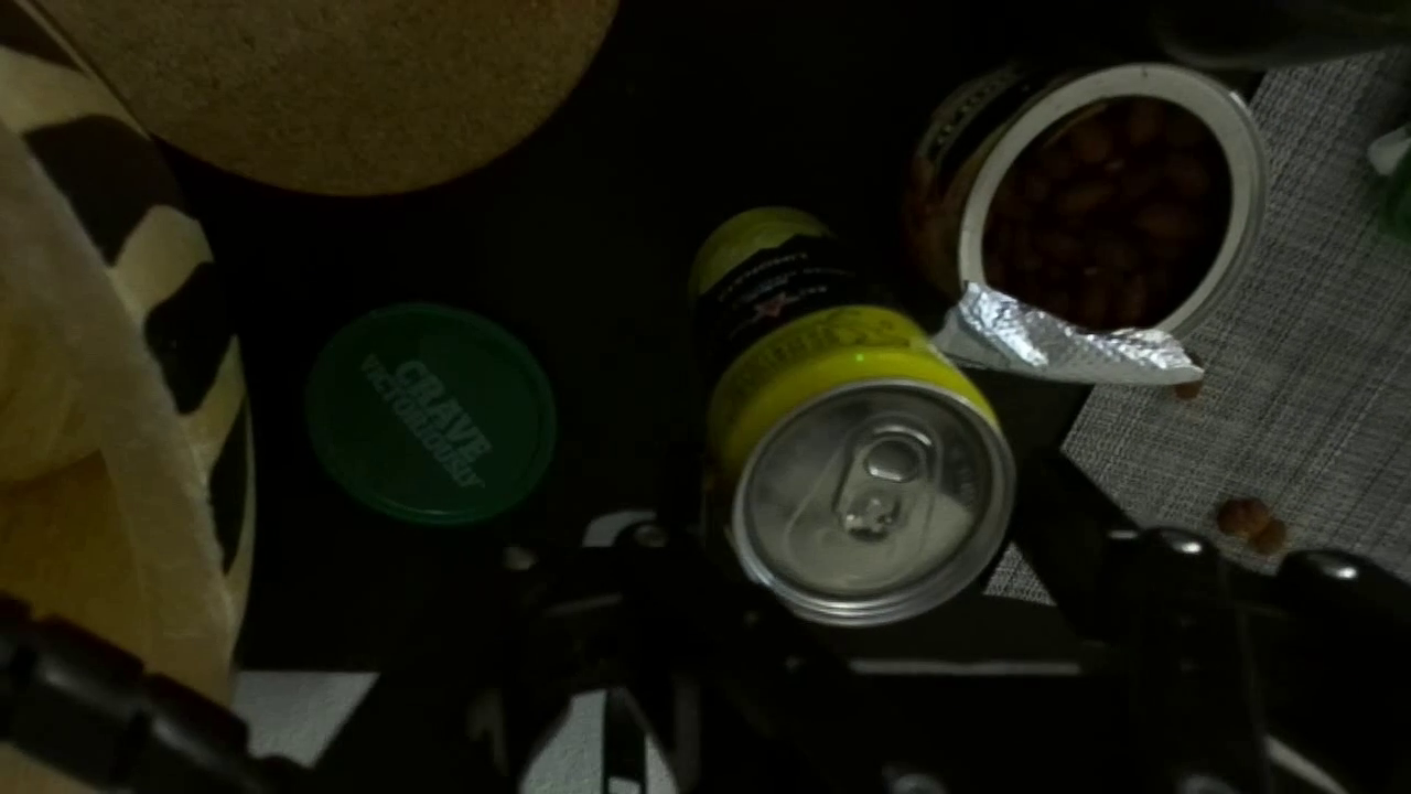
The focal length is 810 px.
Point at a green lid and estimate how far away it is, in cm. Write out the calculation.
Position in the image: (431, 414)
Edges: (304, 415), (556, 415)
Apparent size = 556 - 304 = 252 px
Real size ≈ 8.8 cm
Distance = focal length × real size / apparent size = 810 × 8.8 / 252 = 28.3 cm
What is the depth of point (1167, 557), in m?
0.118
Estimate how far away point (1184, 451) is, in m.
0.323
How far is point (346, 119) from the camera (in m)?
0.243
